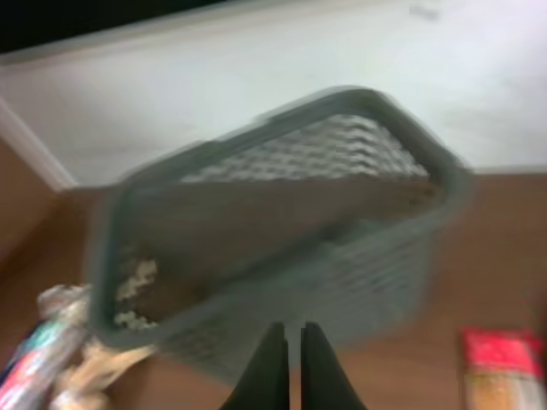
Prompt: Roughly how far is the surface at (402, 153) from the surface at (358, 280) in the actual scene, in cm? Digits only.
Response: 19.8

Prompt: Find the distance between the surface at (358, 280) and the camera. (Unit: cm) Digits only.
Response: 39.8

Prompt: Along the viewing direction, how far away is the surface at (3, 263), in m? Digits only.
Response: 0.964

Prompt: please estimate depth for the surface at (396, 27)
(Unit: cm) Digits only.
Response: 58.9

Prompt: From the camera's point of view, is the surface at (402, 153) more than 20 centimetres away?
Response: Yep.

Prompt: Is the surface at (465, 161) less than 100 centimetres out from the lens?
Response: Yep.

